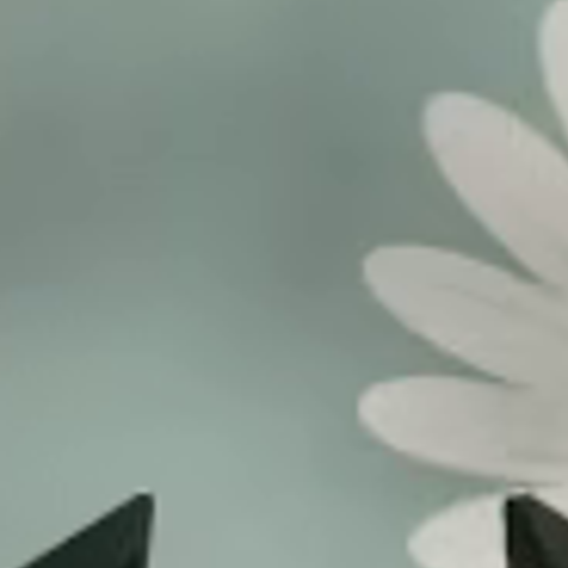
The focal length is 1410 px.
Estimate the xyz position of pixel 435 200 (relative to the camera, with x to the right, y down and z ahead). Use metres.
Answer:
(0.020, -0.011, 0.188)

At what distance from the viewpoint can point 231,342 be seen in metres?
0.211

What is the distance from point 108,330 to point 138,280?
0.011 m

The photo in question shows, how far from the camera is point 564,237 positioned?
0.182 m

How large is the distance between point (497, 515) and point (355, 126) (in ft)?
0.197

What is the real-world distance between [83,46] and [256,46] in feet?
0.091

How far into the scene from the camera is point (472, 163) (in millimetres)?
183

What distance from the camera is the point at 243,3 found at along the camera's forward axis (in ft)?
0.618

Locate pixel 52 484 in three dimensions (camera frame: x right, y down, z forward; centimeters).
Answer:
(-3.9, 3.4, 24.0)

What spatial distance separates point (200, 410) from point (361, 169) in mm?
51

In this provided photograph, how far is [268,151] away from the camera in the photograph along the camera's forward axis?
0.641ft

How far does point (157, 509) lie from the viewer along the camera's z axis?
0.761ft

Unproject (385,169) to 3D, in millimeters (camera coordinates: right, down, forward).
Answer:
(14, -15, 189)

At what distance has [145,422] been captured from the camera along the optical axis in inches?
8.87

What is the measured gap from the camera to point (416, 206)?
18.9cm

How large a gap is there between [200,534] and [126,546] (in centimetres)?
5.5

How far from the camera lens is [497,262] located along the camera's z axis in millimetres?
187

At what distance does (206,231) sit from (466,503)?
0.054 m
